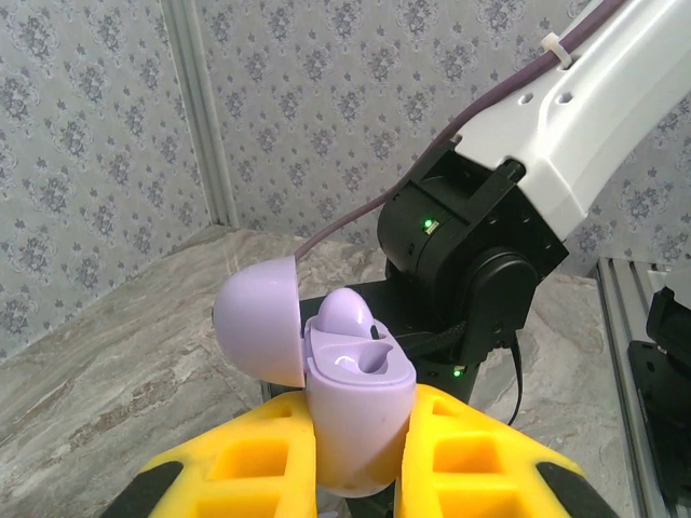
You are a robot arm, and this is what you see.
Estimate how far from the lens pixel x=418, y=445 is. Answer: Around 6.7 centimetres
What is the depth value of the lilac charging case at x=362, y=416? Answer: Around 7.3 centimetres
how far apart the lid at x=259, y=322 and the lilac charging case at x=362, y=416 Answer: Around 2.4 centimetres
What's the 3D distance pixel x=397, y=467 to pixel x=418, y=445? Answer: Around 1.5 centimetres
